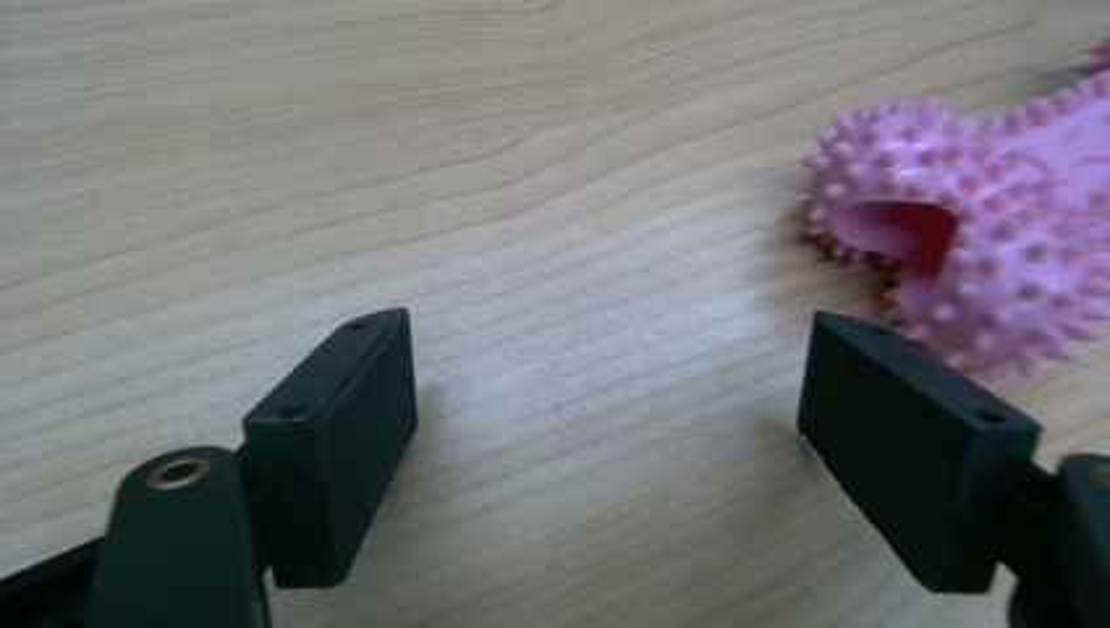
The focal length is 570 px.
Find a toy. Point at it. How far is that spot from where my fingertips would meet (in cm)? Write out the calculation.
Where the fingertips would meet: at (603, 352), depth ~ 11.4 cm
Toy: at (962, 200), depth ~ 9.9 cm
Ahead = object depth - fingertip depth = 9.9 - 11.4 = -1.5 cm
Right of the fingertips ~ 6.2 cm
Down from the fingertips ~ -2.8 cm
Total distance = sqrt(ahead**2 + right**2 + down**2) = sqrt((-1.5)**2 + 6.2**2 + (-2.8)**2) = 7.0 cm
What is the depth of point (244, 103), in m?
0.14
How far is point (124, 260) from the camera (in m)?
0.12
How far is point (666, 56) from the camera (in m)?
0.15
